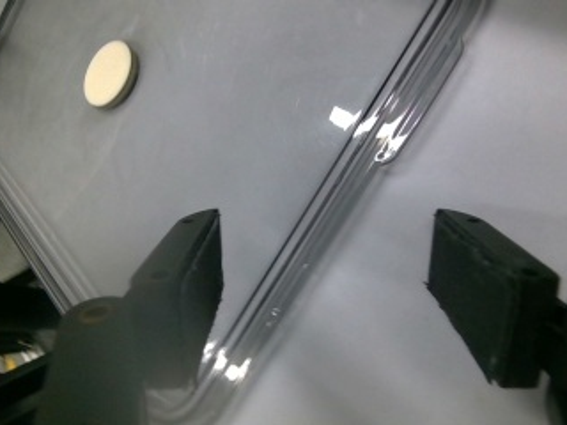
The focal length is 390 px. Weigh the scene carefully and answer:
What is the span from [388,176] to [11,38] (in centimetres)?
29.2

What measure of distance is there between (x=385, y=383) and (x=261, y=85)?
0.111 metres

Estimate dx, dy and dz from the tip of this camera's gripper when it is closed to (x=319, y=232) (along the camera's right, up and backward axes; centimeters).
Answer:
(0.0, 0.0, -1.2)

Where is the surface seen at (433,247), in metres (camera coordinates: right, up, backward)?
(0.034, -0.008, -0.087)

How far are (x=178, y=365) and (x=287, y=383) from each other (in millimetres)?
60

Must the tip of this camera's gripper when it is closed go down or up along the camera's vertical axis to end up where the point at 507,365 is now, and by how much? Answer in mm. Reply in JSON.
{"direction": "down", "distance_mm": 20}

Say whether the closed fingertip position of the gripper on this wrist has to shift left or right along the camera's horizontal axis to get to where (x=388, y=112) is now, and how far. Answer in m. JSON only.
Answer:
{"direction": "right", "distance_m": 0.021}

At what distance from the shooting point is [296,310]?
0.406ft

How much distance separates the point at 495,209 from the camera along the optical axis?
0.329 ft

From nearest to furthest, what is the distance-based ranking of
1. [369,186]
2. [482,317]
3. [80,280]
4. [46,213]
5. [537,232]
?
[482,317] < [537,232] < [369,186] < [80,280] < [46,213]

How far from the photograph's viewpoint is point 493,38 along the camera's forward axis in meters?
0.108

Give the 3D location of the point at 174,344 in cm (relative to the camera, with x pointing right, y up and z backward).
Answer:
(-2.0, -2.4, -7.1)

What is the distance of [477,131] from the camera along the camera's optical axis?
10.6cm

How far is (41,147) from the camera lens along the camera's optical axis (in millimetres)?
224

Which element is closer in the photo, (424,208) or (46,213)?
(424,208)

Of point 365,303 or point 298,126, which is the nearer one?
point 365,303

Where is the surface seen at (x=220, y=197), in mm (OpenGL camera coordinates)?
(-24, 6, -149)

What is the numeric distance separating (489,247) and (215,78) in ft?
0.422

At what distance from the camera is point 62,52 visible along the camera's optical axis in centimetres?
23.2

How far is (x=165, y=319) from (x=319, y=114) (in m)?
0.089

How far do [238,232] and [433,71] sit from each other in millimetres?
84

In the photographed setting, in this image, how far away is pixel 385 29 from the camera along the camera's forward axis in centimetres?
12.5

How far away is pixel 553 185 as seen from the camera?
0.095m

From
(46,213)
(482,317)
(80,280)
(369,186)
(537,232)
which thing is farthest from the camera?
(46,213)

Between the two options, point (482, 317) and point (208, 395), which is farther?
point (208, 395)

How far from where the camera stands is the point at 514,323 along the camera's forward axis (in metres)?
0.064

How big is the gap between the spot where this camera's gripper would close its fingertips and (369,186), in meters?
0.021
